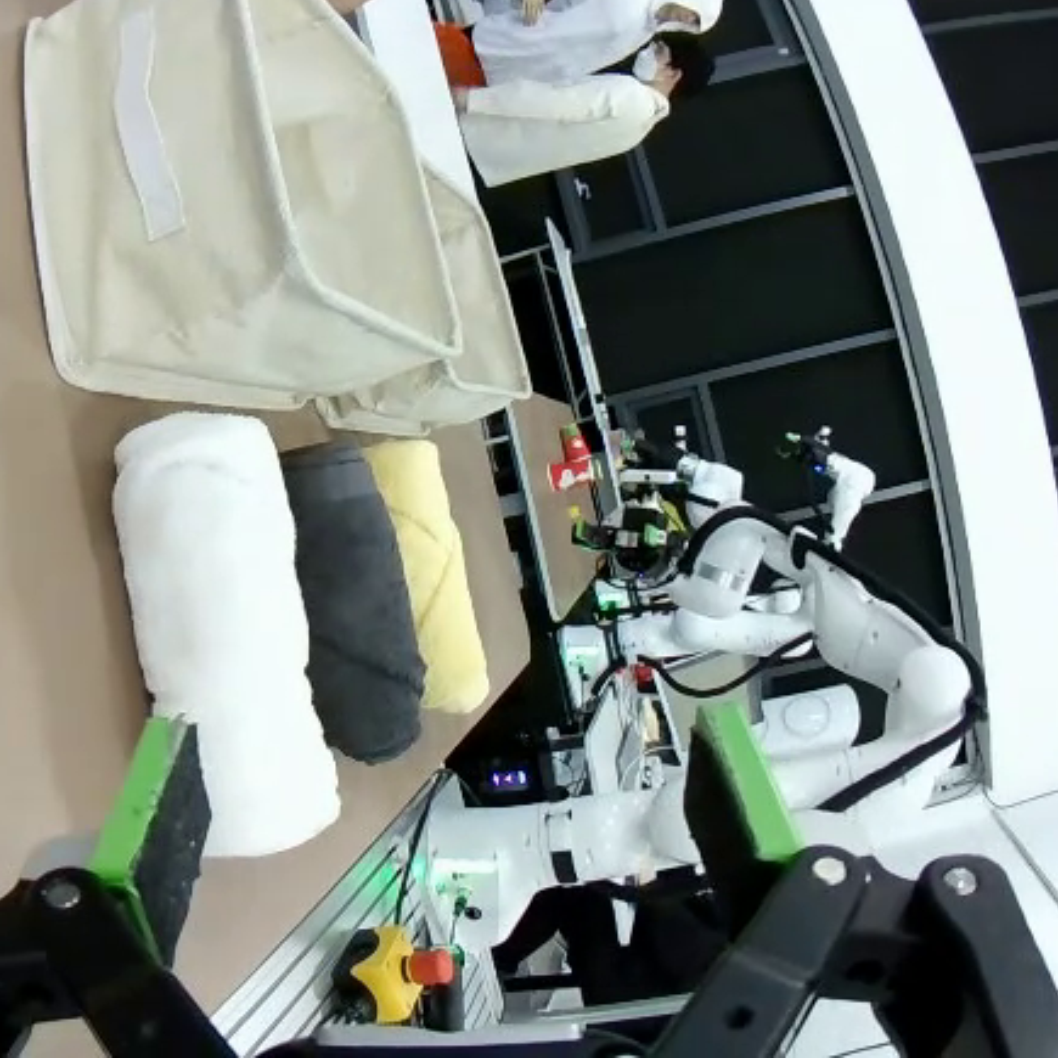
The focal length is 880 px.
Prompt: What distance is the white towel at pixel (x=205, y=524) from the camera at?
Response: The distance from the camera to the white towel at pixel (x=205, y=524) is 15.2 inches.

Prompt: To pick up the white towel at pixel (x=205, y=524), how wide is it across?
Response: The physical width of the white towel at pixel (x=205, y=524) comes out to 3.2 inches.

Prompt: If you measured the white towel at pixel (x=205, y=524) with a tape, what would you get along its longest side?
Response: Physically, the white towel at pixel (x=205, y=524) is about 8.1 inches in length.

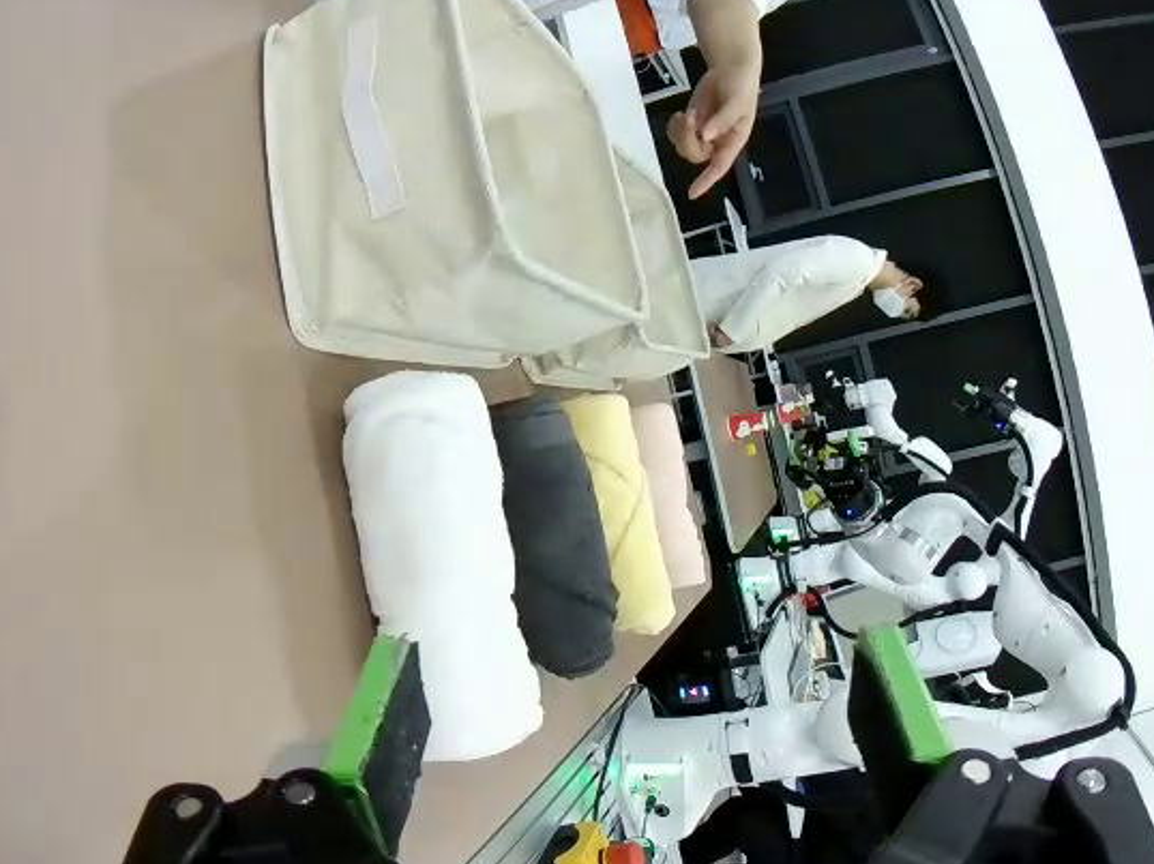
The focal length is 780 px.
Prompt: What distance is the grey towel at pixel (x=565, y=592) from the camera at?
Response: The distance from the camera to the grey towel at pixel (x=565, y=592) is 21.2 inches.

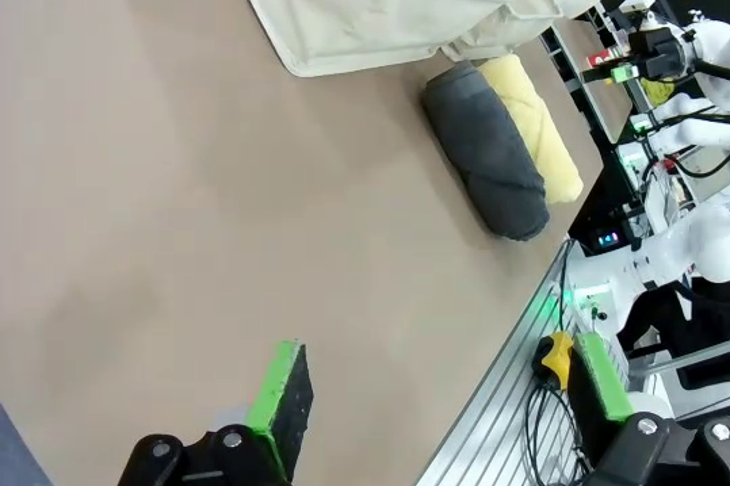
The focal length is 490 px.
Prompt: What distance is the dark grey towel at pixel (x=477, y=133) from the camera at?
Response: The distance from the camera to the dark grey towel at pixel (x=477, y=133) is 20.3 inches.

